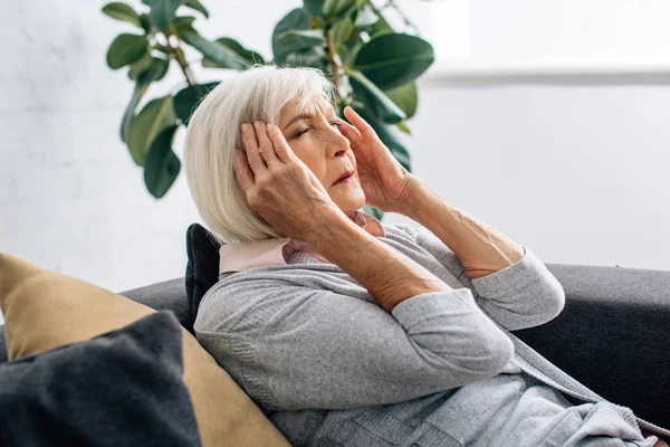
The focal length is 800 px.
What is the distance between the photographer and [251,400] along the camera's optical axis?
3.81 feet

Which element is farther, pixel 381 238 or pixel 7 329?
pixel 381 238

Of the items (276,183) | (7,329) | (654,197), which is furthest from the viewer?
(654,197)

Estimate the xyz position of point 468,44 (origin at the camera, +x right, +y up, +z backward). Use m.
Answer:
(0.58, 0.77, -3.46)

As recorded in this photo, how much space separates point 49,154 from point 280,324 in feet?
4.87

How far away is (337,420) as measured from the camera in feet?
3.93

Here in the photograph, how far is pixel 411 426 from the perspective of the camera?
120 centimetres

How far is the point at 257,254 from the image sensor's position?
135 centimetres

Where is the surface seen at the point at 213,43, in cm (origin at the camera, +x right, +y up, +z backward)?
(-34, 50, -223)

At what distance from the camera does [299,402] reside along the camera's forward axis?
1.18 meters

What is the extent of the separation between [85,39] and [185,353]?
1646 mm

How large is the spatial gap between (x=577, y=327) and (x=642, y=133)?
1.54m

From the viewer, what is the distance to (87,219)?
2.52 meters

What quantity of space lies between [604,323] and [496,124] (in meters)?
1.75

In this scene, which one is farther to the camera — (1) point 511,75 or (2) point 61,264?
(1) point 511,75

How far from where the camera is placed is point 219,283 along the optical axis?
1323 millimetres

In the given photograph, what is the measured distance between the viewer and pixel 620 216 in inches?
118

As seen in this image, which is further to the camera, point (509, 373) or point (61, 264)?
point (61, 264)

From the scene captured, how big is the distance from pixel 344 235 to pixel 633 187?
203 centimetres

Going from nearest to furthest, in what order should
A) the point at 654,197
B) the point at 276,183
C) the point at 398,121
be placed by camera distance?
the point at 276,183, the point at 398,121, the point at 654,197

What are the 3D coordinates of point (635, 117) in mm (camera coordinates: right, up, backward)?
(1097, 385, -2918)

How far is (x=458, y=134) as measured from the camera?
335cm

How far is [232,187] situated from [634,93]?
205 cm
